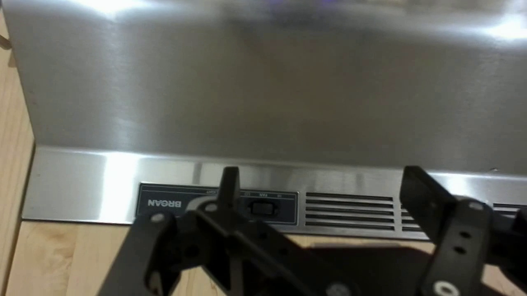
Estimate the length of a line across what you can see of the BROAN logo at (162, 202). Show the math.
True size ≈ 3.0 cm
Edges: (147, 202), (181, 204)
Apparent size = √((181 - 147)² + (204 - 202)²) = 34 px
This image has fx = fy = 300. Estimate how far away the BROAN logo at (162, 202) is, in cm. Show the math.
Depth = focal length · true size / apparent size = 300 · 3.0 / 34 = 26.5 cm
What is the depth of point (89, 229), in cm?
26.5
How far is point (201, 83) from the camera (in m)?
0.20
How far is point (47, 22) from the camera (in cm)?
16.5
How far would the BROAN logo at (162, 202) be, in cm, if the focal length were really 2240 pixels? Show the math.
Depth = focal length · true size / apparent size = 2240 · 3.0 / 34 = 197.6 cm
